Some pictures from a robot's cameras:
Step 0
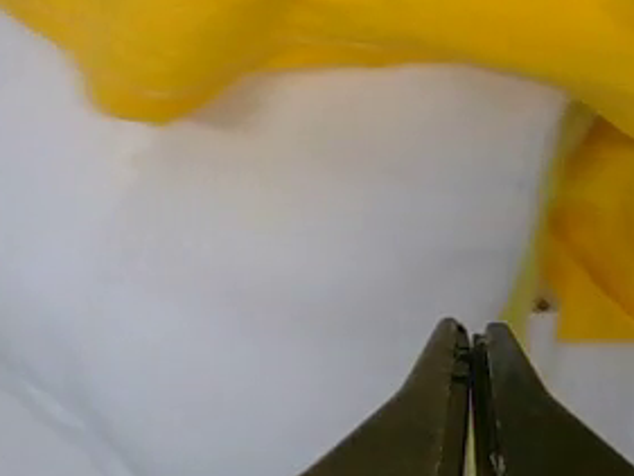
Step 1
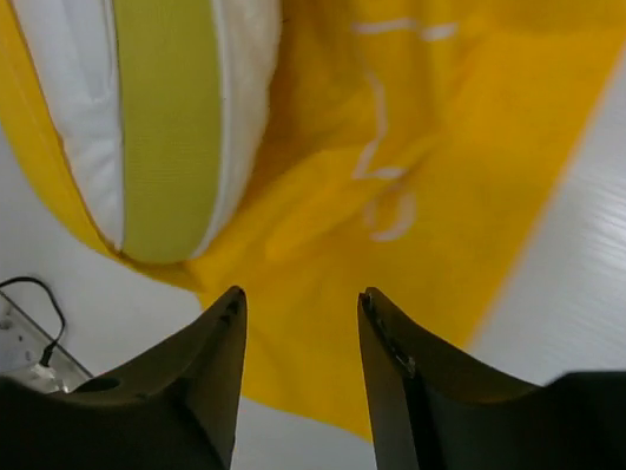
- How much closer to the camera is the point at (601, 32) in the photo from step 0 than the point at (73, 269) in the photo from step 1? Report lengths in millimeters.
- 278 mm
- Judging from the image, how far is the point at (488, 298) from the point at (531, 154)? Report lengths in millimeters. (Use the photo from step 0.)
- 36 mm
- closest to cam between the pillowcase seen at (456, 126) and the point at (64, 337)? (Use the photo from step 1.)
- The pillowcase seen at (456, 126)
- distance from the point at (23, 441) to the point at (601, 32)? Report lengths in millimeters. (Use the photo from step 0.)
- 319 mm
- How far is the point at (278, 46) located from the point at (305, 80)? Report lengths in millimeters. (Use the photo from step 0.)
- 32 mm
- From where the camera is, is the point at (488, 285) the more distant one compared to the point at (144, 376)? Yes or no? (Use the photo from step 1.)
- Yes
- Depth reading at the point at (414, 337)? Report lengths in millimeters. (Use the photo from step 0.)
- 218 mm
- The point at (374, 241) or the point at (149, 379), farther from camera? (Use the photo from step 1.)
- The point at (374, 241)
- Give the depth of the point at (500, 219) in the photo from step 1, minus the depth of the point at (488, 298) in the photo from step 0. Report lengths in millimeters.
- 60 mm
